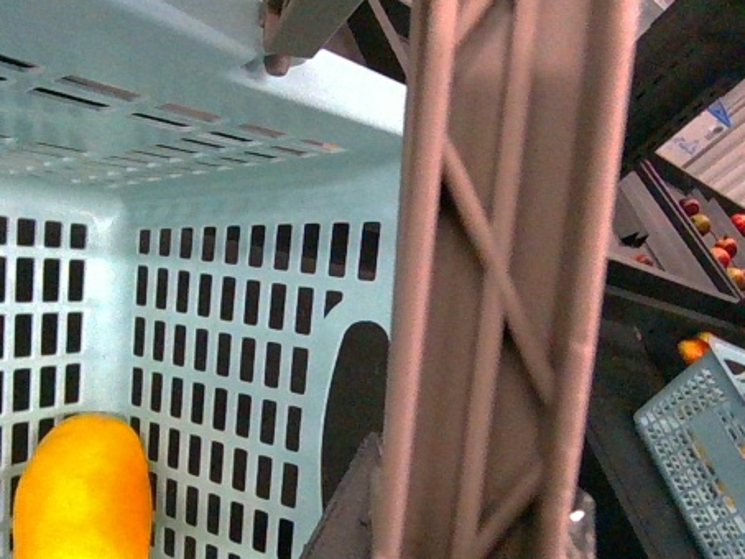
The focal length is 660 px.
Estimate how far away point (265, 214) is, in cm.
28.1
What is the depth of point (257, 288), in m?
0.291
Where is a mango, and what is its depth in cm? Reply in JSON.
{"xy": [83, 540], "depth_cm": 28.9}
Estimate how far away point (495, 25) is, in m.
0.063
